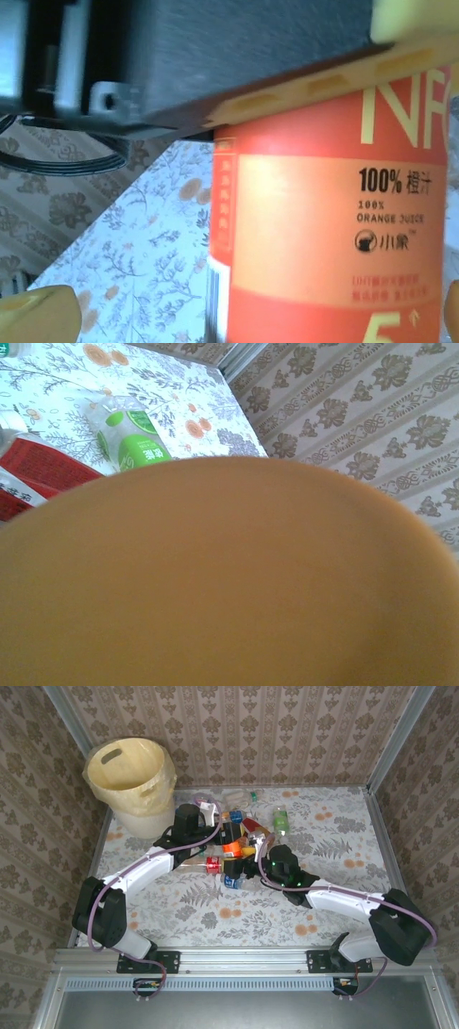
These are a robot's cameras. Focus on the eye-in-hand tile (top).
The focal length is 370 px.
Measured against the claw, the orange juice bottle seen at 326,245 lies right.
